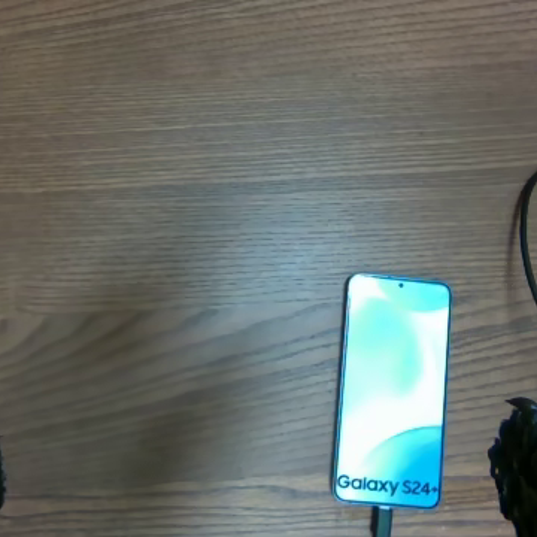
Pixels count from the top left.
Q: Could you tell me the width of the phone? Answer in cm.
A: 7.5 cm
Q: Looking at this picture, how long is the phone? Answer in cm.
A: 15.8 cm
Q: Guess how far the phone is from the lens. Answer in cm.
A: 34.1 cm
